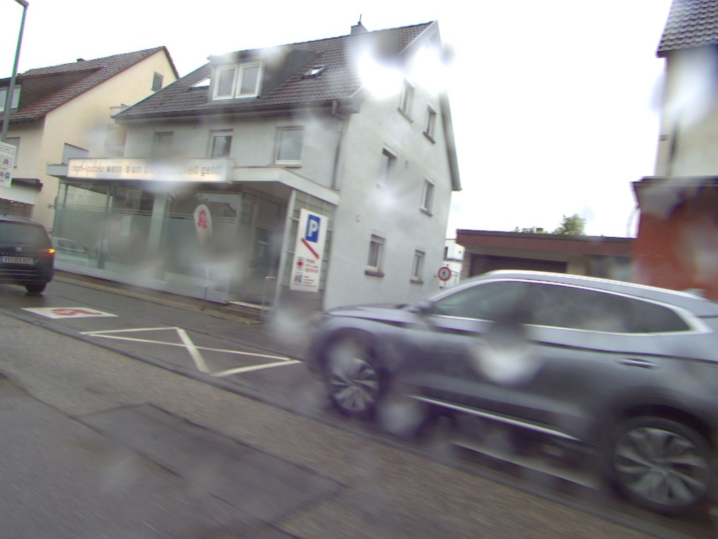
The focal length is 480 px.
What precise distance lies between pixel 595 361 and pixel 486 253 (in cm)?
943

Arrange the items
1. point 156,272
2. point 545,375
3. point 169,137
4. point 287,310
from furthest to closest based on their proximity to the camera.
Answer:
point 169,137 → point 156,272 → point 287,310 → point 545,375

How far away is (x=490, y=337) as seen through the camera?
167 inches

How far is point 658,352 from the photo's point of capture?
3598 mm

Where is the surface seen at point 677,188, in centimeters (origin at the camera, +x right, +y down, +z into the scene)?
(476, -117, 708)

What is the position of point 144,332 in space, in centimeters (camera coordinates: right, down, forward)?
(-365, 103, 812)

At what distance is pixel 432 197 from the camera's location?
63.9 ft

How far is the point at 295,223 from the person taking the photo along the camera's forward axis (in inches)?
472

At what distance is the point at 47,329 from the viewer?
766cm

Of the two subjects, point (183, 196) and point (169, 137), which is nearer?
point (183, 196)

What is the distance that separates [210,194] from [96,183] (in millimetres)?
4225

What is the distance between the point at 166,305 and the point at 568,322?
10.4 m

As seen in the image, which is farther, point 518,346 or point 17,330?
point 17,330

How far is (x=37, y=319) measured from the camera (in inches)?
324

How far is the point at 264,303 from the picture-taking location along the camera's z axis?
11.3 m

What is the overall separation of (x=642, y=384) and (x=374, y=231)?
1219 cm

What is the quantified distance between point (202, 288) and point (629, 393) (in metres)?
10.9

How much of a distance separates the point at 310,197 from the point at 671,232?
798cm

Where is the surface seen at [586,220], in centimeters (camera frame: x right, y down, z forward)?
(814, -168, 1697)

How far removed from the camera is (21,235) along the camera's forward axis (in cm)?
1054

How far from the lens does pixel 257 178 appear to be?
1143 cm

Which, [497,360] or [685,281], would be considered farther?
[685,281]

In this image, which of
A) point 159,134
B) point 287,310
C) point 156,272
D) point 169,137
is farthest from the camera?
point 169,137
